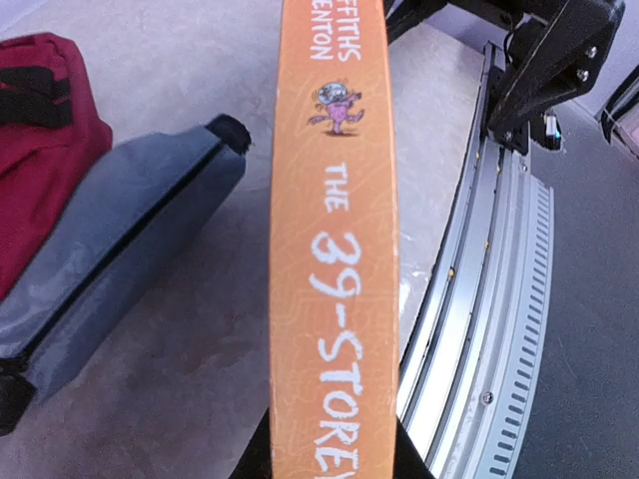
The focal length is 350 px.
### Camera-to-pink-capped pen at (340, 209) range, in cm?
I don't see the pink-capped pen anywhere in the frame.

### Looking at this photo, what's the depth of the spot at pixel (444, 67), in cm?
44.9 centimeters

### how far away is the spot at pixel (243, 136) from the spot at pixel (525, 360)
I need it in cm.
29.4 centimeters

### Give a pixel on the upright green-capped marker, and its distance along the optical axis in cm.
I can't find the upright green-capped marker in this picture.

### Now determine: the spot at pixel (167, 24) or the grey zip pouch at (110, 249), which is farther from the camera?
the spot at pixel (167, 24)

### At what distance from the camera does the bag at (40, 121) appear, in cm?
15.4 centimeters

